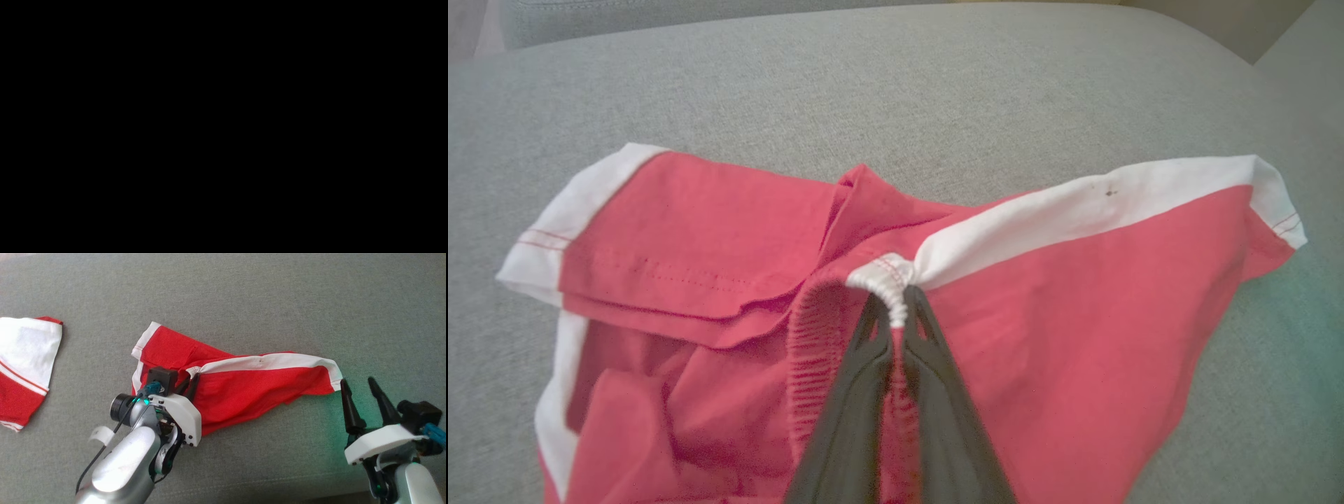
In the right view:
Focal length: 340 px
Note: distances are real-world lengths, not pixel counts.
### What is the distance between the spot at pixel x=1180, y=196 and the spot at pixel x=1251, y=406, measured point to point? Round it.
11 cm.

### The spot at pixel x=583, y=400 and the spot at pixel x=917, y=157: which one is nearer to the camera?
The spot at pixel x=583, y=400.

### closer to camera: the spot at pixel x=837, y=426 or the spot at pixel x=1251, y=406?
The spot at pixel x=837, y=426.

